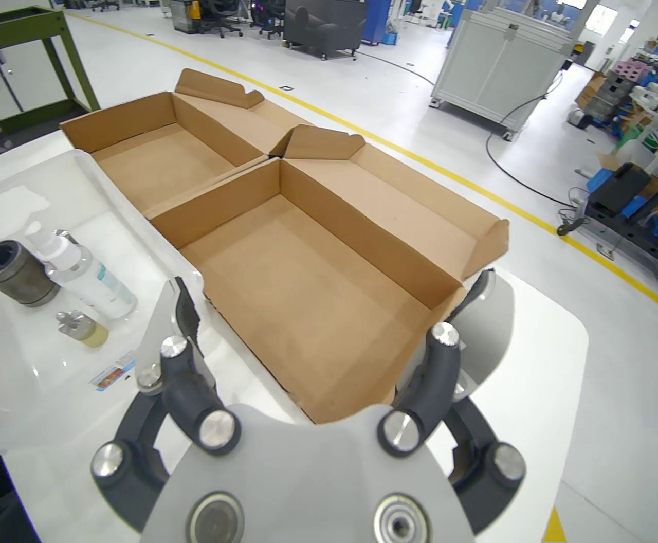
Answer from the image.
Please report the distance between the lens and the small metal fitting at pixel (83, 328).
It's about 24.1 cm away.
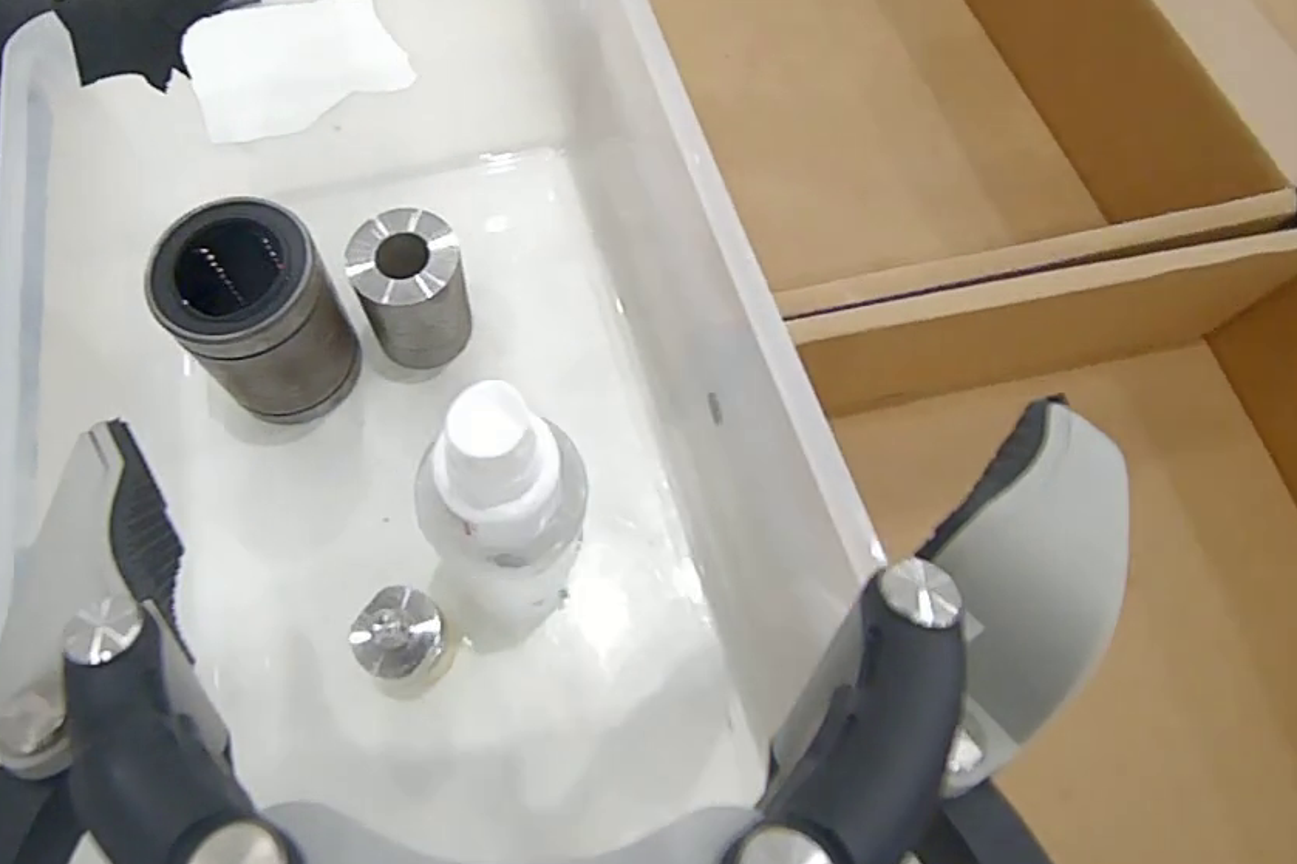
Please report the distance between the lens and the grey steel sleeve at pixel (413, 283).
It's about 24.2 cm away.
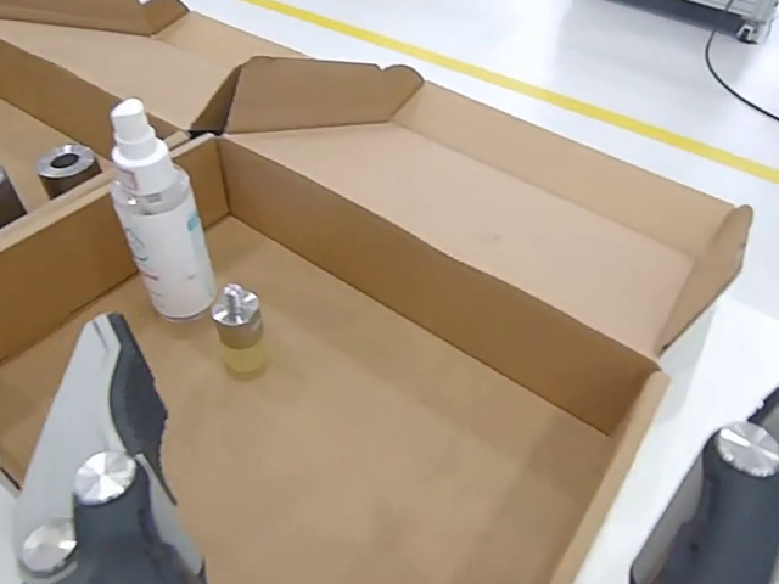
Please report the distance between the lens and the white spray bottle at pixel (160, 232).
It's about 31.4 cm away.
